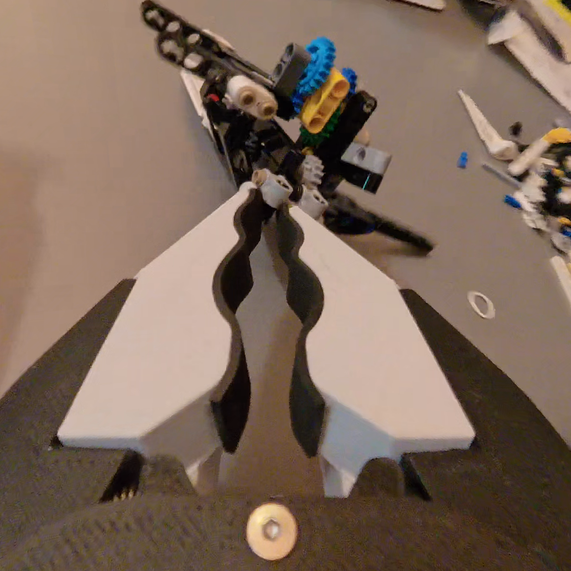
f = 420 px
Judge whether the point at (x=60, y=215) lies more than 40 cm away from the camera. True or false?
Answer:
False.
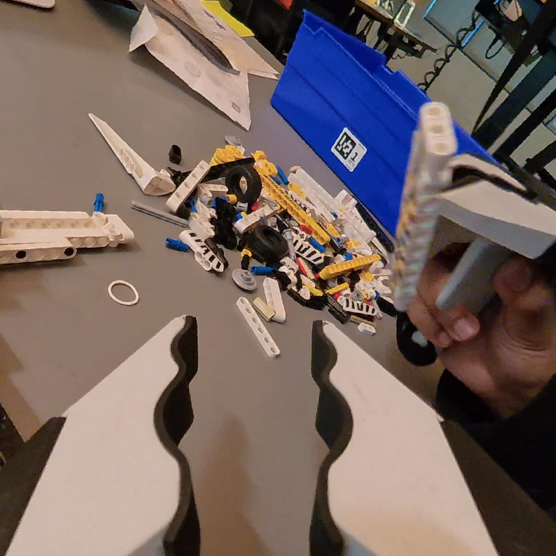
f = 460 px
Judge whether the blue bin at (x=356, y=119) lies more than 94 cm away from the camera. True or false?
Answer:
False.
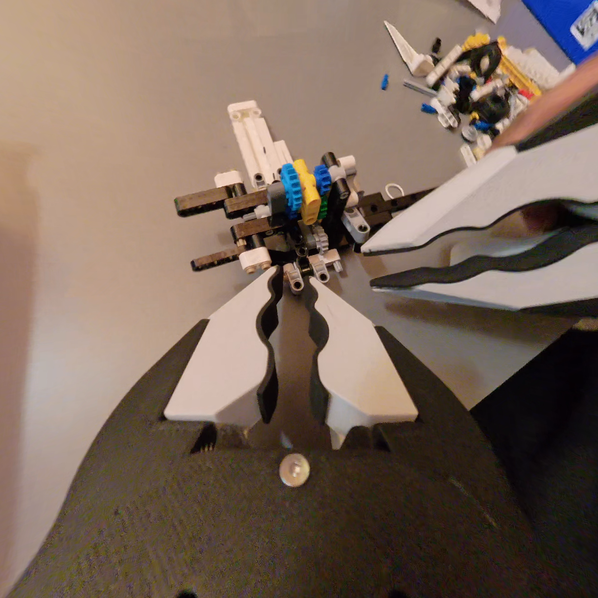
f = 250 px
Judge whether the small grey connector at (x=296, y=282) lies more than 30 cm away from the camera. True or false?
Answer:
False.
